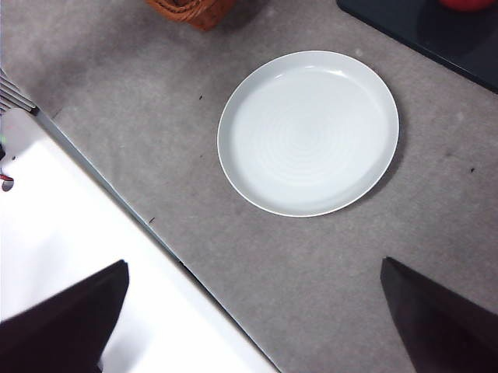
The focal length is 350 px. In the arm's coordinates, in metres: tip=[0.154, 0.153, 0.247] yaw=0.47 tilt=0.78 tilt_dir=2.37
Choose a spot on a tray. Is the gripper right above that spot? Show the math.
Tray: at (436, 35)
Where the gripper would land: (327, 300)
Offset right in the image ≈ 0.128 m
Offset up in the image ≈ 0.261 m
Image right, in the arm's axes = (cos(yaw), sin(yaw)) = (cos(0.47), sin(0.47)) = (0.892, 0.453)
Image up, in the arm's axes = (-sin(yaw), cos(yaw)) = (-0.453, 0.892)
Move = offset right × image right + offset up × image up = 0.128 × (0.892, 0.453) + 0.261 × (-0.453, 0.892) = (-0.004, 0.291) m
Goal = tip + move = (0.154, 0.153) + (-0.004, 0.291) = (0.150, 0.444) m
Distance to move = √((-0.004)² + 0.291²) = 0.291 m
Lined up (within 0.02 m)? 0.291 ≥ 0.02, so no
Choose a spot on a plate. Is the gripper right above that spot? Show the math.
Plate: at (309, 132)
Where the gripper would land: (327, 300)
Offset right in the image ≈ -0.007 m
Offset up in the image ≈ 0.171 m
Image right, in the arm's axes = (cos(yaw), sin(yaw)) = (cos(0.47), sin(0.47)) = (0.892, 0.453)
Image up, in the arm's axes = (-sin(yaw), cos(yaw)) = (-0.453, 0.892)
Move = offset right × image right + offset up × image up = -0.007 × (0.892, 0.453) + 0.171 × (-0.453, 0.892) = (-0.084, 0.149) m
Goal = tip + move = (0.154, 0.153) + (-0.084, 0.149) = (0.070, 0.302) m
Distance to move = √((-0.084)² + 0.149²) = 0.171 m
Lined up (within 0.02 m)? 0.171 ≥ 0.02, so no
